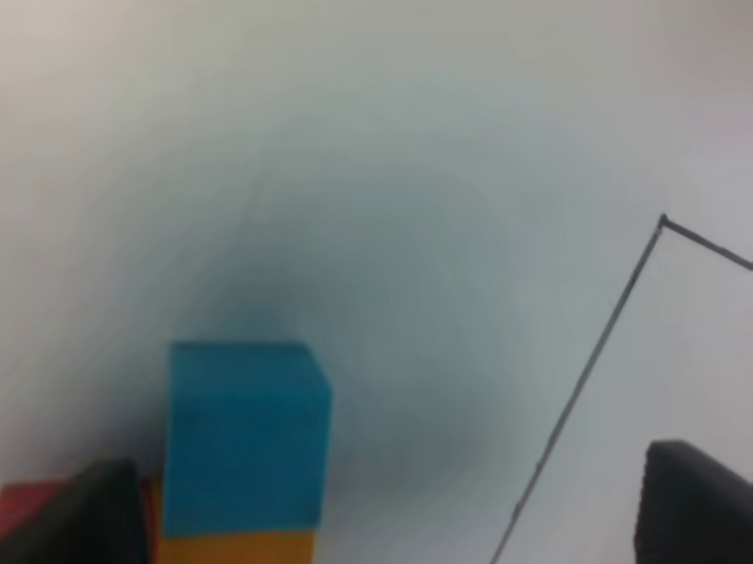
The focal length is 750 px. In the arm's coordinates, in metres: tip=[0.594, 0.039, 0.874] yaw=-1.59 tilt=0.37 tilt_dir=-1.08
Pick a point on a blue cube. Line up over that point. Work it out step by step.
Blue cube: at (244, 434)
Spot straight below the gripper: (252, 342)
Offset right in the image ≈ -0.009 m
Offset up in the image ≈ -0.013 m
Image right, in the arm's axes = (cos(yaw), sin(yaw)) = (cos(-1.59), sin(-1.59)) = (-0.019, -1.000)
Image up, in the arm's axes = (-sin(yaw), cos(yaw)) = (1.000, -0.019)
Move = offset right × image right + offset up × image up = -0.009 × (-0.019, -1.000) + (-0.013) × (1.000, -0.019) = (-0.013, 0.009) m
Target = tip + move = (0.594, 0.039) + (-0.013, 0.009) = (0.581, 0.048) m
Distance to move = √((-0.013)² + 0.009²) = 0.016 m
Lined up before moving (within 0.02 m)? 0.016 < 0.02, so yes
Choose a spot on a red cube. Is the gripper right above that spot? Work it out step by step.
Red cube: at (15, 507)
Spot straight below the gripper: (252, 342)
Offset right in the image ≈ -0.060 m
Offset up in the image ≈ -0.040 m
Image right, in the arm's axes = (cos(yaw), sin(yaw)) = (cos(-1.59), sin(-1.59)) = (-0.019, -1.000)
Image up, in the arm's axes = (-sin(yaw), cos(yaw)) = (1.000, -0.019)
Move = offset right × image right + offset up × image up = -0.060 × (-0.019, -1.000) + (-0.040) × (1.000, -0.019) = (-0.039, 0.061) m
Target = tip + move = (0.594, 0.039) + (-0.039, 0.061) = (0.555, 0.100) m
Distance to move = √((-0.039)² + 0.061²) = 0.072 m
Lined up (within 0.02 m)? 0.072 ≥ 0.02, so no
